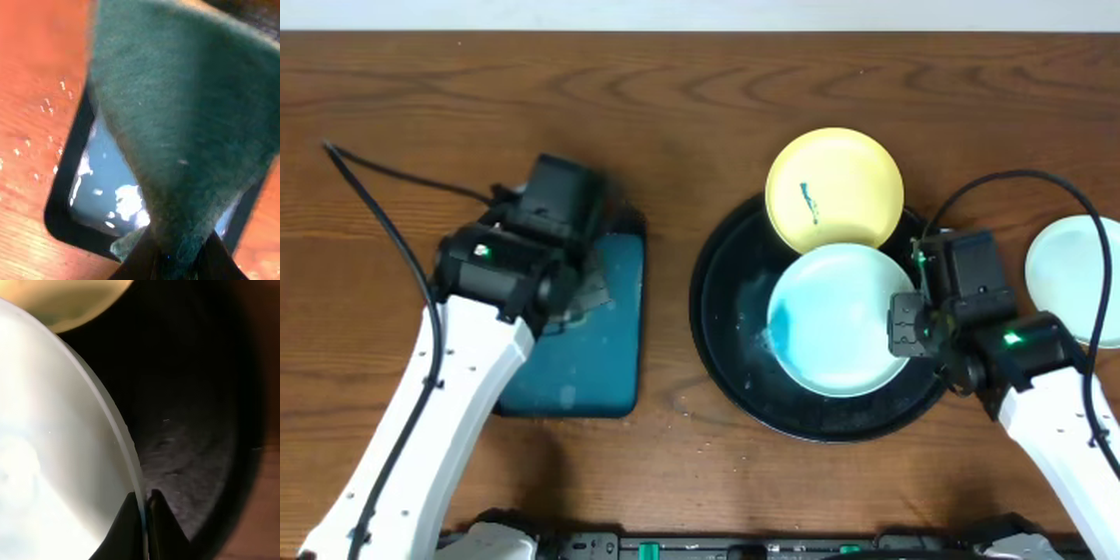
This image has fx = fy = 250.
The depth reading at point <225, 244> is two hundred fifty-four millimetres.
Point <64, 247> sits three hundred millimetres from the camera.
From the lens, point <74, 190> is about two hundred eighty-eight millimetres away.
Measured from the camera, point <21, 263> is three hundred thirteen millimetres away.
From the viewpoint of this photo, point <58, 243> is three hundred two millimetres away.
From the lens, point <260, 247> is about two hundred sixty millimetres away.
